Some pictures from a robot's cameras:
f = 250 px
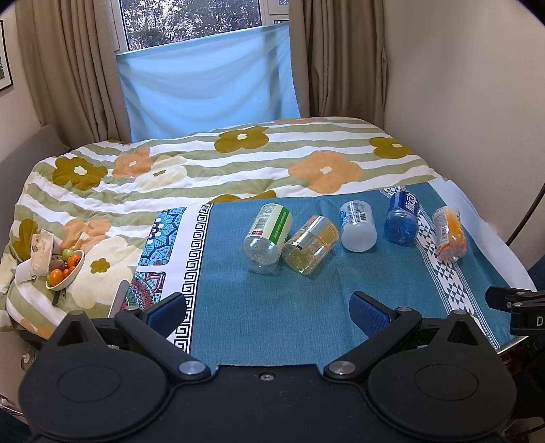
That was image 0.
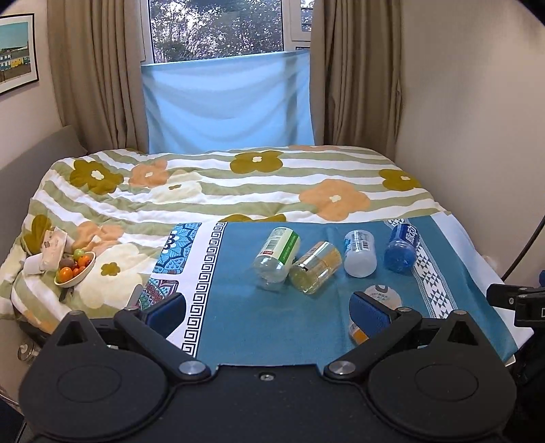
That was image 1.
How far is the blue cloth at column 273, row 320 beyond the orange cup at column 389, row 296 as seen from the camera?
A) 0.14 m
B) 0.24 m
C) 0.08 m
C)
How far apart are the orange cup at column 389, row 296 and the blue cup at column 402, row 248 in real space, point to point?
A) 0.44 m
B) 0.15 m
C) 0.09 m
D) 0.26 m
B)
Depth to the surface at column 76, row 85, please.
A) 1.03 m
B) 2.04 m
A)
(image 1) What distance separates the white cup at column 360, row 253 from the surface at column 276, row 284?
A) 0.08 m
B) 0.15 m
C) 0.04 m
B)
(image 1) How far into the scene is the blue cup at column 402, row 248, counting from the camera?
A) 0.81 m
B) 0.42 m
B)
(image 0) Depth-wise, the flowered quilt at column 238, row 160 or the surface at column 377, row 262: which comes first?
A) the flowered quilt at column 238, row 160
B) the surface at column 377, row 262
B)
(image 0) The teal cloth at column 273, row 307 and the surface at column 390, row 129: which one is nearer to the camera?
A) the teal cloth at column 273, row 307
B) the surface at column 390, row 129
A)
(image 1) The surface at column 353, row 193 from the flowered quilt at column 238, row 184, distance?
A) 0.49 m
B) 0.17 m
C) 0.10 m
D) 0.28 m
A)
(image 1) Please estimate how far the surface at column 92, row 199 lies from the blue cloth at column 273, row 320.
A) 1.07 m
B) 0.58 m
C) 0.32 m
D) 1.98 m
A)
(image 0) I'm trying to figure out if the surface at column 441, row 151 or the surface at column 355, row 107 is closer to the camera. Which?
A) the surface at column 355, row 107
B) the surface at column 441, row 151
B)
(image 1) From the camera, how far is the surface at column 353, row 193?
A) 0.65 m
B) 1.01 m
B)
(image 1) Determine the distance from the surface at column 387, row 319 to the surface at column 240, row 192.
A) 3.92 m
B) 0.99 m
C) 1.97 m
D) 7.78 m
B)
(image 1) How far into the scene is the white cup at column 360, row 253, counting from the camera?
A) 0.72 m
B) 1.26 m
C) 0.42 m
C)
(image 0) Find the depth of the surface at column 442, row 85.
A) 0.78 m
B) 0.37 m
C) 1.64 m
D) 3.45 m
A)
